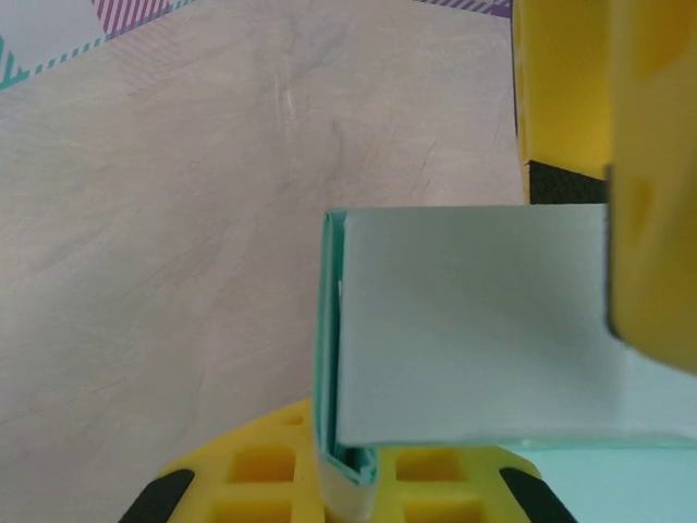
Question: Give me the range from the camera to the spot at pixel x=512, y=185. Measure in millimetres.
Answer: The depth is 243 millimetres.

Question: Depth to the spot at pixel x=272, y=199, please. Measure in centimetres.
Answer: Looks like 23.7 centimetres.

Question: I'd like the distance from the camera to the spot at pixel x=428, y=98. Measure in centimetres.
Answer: About 30.8 centimetres.

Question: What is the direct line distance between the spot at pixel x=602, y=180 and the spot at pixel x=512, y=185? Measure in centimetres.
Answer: 17.3 centimetres

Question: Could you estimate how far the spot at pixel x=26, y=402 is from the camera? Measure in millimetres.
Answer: I'd say 162 millimetres.

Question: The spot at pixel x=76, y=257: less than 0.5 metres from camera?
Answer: yes

